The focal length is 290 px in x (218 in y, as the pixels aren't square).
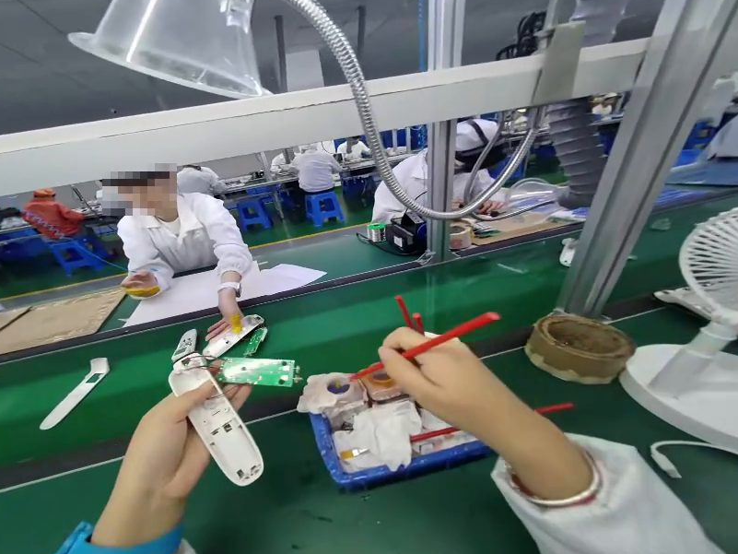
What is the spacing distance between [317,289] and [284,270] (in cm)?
17.4

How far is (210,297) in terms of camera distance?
73.9 cm

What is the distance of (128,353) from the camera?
0.540 m

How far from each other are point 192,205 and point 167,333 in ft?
1.752

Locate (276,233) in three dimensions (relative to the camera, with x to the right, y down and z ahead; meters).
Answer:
(-1.549, -0.972, 4.539)

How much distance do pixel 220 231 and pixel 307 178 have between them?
10.525ft

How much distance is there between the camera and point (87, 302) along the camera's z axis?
2.440ft

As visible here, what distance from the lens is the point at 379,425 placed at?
35.9 cm

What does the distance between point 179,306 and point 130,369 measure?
244mm

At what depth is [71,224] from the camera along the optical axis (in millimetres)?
2604

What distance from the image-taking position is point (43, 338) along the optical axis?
58.0 cm

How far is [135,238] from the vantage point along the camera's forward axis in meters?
0.759

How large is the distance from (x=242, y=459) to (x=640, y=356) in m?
0.533

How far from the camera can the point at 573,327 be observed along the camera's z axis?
532 mm

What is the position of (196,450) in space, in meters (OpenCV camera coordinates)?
(-0.145, 0.195, 0.229)

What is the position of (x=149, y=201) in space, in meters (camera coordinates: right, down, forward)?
(-0.628, -0.287, 0.684)

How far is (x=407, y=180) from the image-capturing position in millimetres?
1256
